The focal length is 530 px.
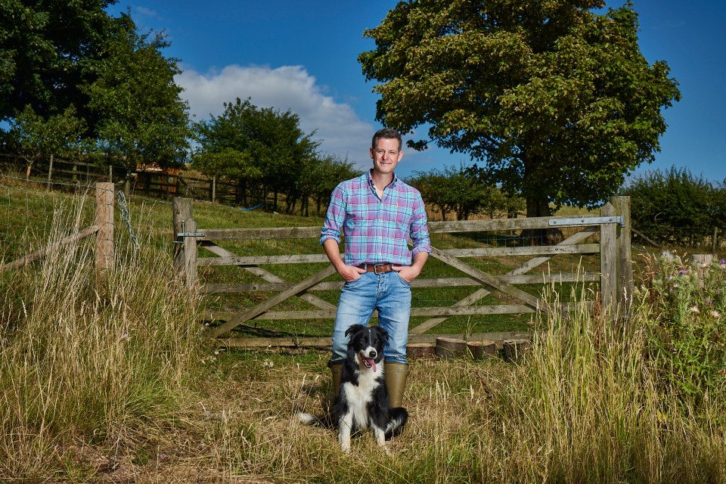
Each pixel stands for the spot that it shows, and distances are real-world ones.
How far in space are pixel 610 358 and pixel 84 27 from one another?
29.5 metres

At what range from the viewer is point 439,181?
34.7 m

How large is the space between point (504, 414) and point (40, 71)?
30.4 metres

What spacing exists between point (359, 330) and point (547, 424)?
1.39m

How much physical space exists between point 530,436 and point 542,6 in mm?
18861

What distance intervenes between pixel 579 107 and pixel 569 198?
12.1ft

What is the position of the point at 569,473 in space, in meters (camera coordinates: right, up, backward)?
(1.26, -1.41, -3.22)

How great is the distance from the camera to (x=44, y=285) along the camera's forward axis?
4297 mm

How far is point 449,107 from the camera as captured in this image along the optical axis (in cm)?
2023

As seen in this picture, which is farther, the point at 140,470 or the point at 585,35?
the point at 585,35

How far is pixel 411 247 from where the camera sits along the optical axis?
7039 millimetres

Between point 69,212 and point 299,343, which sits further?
point 299,343

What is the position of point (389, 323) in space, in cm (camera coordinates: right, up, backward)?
(20, -61, -395)

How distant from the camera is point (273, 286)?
6.72 metres

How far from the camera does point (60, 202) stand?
502 cm

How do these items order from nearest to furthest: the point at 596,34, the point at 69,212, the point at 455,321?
1. the point at 69,212
2. the point at 455,321
3. the point at 596,34

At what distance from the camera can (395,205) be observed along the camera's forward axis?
12.7 ft

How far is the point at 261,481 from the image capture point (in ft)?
10.8

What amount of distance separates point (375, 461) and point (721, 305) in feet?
9.92

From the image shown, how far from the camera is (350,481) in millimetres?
3268

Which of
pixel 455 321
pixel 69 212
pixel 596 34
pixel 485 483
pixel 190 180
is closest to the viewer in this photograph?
pixel 485 483

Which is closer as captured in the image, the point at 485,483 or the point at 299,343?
the point at 485,483

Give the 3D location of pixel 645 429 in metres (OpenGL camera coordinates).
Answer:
(1.92, -1.28, -3.60)
